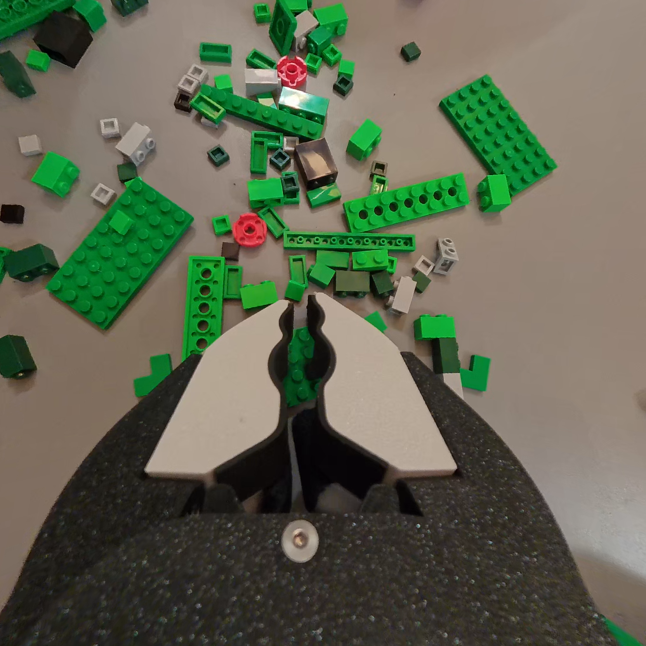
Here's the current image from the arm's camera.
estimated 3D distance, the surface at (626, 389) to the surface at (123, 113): 11.2 inches
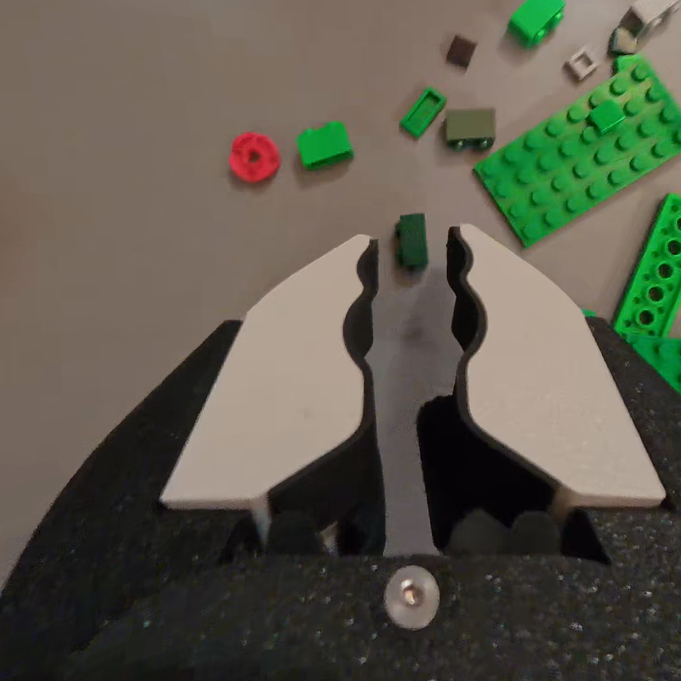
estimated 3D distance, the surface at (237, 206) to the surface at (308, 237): 1.0 inches
